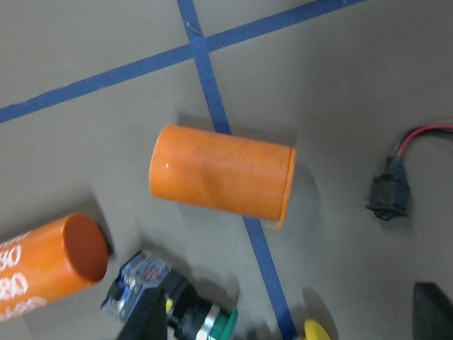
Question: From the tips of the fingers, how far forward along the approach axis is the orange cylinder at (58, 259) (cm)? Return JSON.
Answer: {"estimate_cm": 7.3}

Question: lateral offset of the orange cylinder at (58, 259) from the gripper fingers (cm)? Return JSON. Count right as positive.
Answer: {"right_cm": -12.7}

